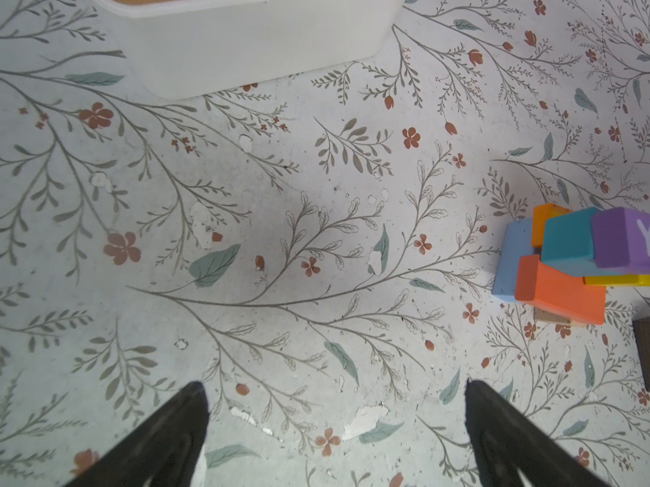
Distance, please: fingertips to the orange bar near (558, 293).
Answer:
16.7 cm, roughly.
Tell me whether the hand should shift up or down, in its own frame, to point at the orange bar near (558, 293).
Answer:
Shift down.
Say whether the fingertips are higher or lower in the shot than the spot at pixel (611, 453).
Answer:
The fingertips are higher in the shot.
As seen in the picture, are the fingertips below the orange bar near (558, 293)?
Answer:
Yes.
